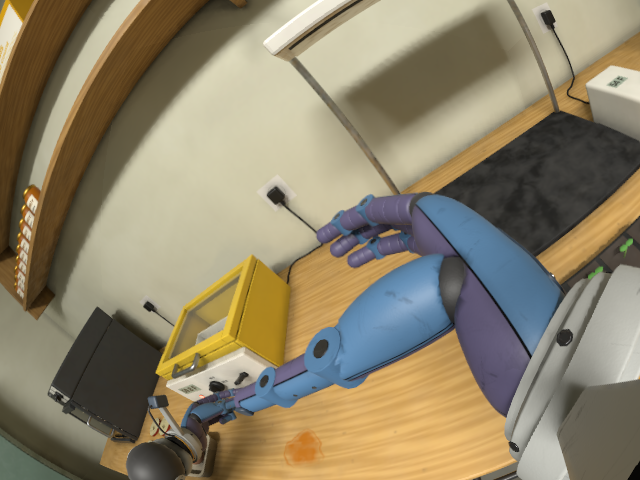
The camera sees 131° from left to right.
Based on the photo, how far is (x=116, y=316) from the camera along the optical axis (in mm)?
1051

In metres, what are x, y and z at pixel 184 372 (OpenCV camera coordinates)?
(-0.287, 0.280, 0.498)

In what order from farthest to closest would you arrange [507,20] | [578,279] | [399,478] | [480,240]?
[507,20] → [399,478] → [578,279] → [480,240]

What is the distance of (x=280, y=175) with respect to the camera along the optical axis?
2.319 ft

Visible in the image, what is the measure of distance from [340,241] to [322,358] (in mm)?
133

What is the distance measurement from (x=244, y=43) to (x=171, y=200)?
48.1 centimetres

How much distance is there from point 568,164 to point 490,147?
0.785 ft

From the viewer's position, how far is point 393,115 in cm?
61.9

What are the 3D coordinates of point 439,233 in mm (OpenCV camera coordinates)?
(44, -2, 97)

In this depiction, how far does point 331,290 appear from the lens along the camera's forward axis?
0.63m

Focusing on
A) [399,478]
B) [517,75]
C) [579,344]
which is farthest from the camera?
[517,75]

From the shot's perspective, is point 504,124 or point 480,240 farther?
point 504,124

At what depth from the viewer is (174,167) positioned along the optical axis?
0.68 metres

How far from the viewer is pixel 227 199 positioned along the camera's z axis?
0.74 m

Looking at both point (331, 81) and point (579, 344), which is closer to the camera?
point (579, 344)

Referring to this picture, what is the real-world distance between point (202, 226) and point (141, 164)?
0.873 feet

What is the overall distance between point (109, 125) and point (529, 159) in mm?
1060

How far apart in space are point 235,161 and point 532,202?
673 mm

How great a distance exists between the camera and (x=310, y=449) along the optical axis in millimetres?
360

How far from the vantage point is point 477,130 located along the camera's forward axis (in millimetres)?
627

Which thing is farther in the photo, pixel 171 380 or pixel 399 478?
pixel 171 380

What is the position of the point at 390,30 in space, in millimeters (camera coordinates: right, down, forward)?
(162, -481, 502)

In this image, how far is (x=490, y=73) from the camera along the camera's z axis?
0.54 meters
